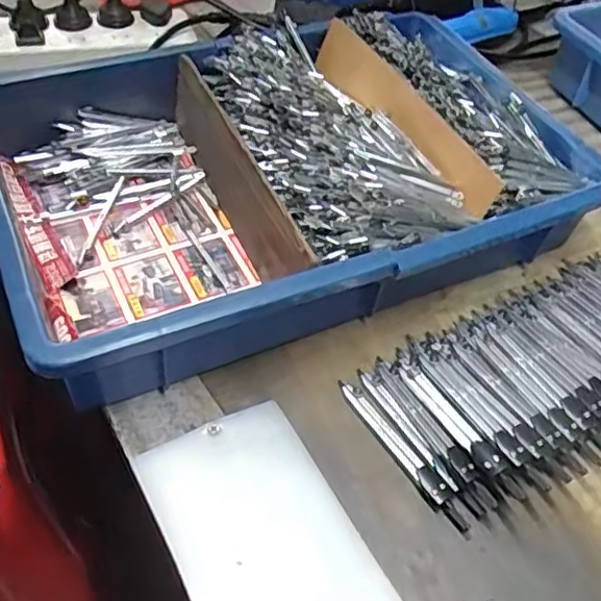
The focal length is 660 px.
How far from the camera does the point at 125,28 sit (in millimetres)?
621

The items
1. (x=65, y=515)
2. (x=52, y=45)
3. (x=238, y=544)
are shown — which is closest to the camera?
(x=238, y=544)

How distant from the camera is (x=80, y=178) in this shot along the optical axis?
1.679 ft

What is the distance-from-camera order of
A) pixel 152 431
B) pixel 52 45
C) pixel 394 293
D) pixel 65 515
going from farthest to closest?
pixel 65 515
pixel 52 45
pixel 394 293
pixel 152 431

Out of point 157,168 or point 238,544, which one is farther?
point 157,168

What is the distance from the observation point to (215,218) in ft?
1.706

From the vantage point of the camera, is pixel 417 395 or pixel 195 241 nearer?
pixel 417 395

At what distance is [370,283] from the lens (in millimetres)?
413

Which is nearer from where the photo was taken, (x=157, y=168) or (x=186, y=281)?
(x=186, y=281)

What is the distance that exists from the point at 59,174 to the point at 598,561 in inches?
17.83

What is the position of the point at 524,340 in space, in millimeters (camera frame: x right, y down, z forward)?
(152, 27, 450)

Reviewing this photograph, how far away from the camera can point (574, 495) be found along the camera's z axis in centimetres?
39.8

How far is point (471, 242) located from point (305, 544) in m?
0.214

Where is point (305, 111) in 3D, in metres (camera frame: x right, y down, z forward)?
(0.004, -0.138, 0.478)

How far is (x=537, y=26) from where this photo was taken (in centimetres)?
74.3

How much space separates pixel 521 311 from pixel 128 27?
0.446 m

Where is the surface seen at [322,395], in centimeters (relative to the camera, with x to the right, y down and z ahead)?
(1.4, 6.1, 43.3)

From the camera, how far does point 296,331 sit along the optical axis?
0.442 meters

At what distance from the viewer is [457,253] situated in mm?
435

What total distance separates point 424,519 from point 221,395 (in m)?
0.143

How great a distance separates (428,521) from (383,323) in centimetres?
14.1

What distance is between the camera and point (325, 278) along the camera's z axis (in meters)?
0.393

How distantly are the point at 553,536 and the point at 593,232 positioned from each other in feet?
0.889
